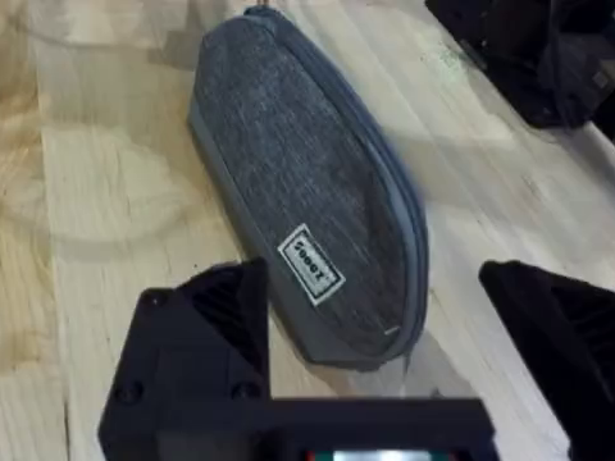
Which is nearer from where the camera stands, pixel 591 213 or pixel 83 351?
pixel 83 351

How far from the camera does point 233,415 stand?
0.094 meters

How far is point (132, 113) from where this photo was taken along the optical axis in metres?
0.323

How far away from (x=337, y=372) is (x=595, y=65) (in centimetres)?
250.1

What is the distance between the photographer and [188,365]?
11.0 cm

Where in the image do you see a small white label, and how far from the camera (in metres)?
[310, 266], 0.228 metres

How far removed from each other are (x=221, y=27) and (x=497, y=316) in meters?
0.250

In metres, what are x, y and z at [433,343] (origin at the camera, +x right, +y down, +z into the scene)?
(0.071, 0.064, 0.271)

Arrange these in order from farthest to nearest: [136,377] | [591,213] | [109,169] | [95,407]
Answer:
[591,213], [109,169], [95,407], [136,377]

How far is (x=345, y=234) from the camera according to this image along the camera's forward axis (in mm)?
219

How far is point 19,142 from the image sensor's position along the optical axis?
287 millimetres

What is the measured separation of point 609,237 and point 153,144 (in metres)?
0.331

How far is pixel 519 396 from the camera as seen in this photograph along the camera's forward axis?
26.4 cm

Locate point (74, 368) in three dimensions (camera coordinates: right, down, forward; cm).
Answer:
(-11.2, 6.7, 21.7)

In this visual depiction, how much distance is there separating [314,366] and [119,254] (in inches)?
4.93

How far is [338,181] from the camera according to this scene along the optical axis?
225 mm

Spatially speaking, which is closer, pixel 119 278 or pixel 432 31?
pixel 119 278

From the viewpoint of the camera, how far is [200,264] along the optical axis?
0.265 meters
